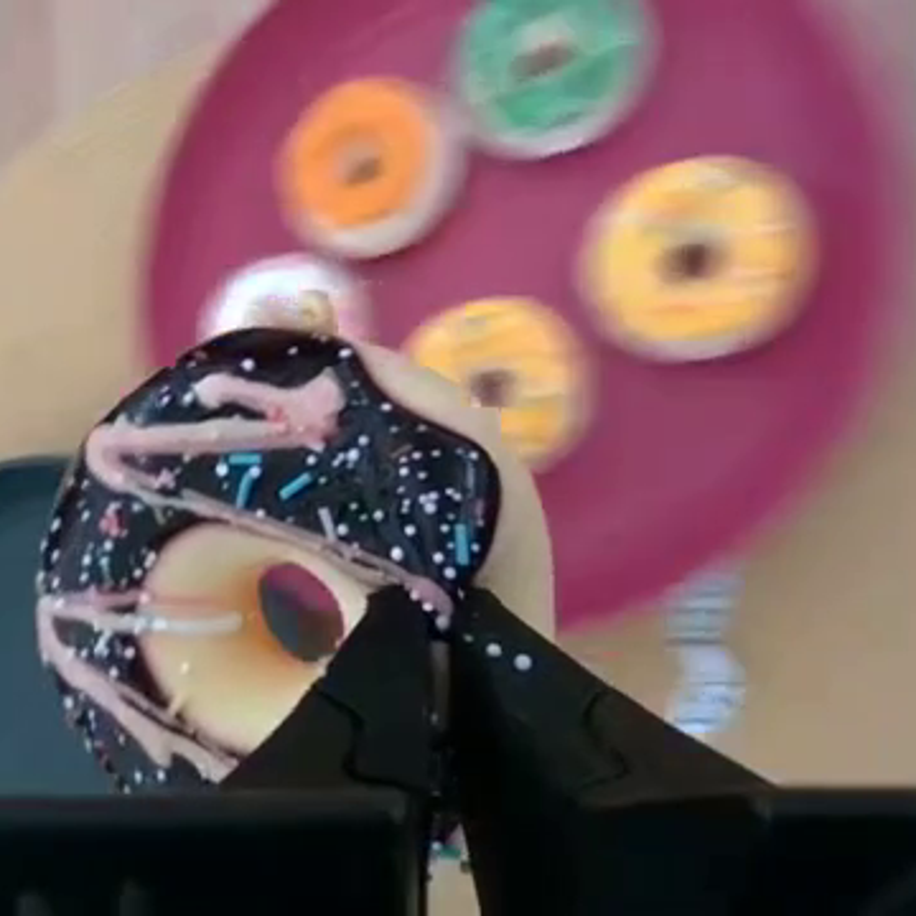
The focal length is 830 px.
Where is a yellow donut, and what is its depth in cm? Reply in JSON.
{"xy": [698, 253], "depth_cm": 21.2}
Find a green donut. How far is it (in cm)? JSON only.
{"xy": [550, 52], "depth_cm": 22.5}
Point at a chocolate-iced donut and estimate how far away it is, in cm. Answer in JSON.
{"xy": [263, 466], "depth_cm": 11.2}
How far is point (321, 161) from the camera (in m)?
0.242
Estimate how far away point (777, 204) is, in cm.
20.3
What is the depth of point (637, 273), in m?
0.218
